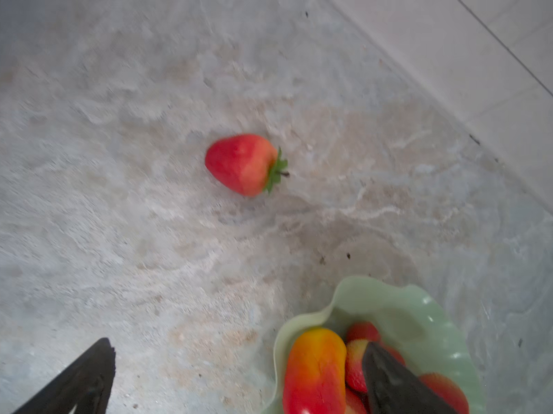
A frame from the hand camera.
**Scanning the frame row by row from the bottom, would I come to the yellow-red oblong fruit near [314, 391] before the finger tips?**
yes

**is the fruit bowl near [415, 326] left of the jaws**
no

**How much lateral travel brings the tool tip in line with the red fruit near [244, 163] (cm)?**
right: 0.2 centimetres

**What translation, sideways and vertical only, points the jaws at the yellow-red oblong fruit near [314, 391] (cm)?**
right: 5.2 centimetres / down: 9.6 centimetres

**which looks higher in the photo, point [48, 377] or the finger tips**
the finger tips

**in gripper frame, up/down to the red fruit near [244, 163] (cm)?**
up: 3.3 centimetres

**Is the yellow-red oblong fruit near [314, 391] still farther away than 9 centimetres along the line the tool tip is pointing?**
no

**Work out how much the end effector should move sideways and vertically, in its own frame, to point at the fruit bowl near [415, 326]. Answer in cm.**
right: 17.7 centimetres / down: 11.3 centimetres

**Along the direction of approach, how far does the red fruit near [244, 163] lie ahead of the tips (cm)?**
approximately 15.2 centimetres

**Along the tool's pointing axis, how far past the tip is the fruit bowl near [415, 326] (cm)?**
approximately 10.3 centimetres

